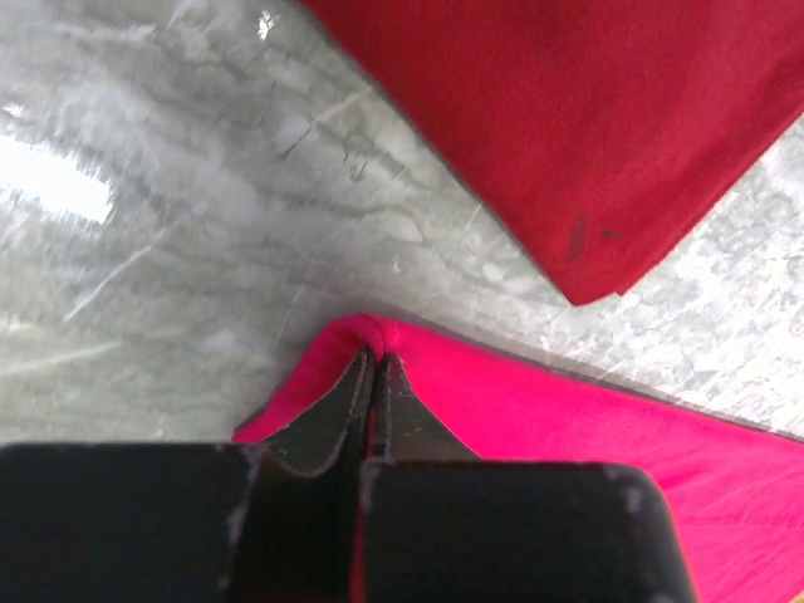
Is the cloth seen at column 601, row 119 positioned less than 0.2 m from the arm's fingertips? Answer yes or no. yes
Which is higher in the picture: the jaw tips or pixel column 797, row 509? the jaw tips
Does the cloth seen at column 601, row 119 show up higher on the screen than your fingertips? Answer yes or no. yes
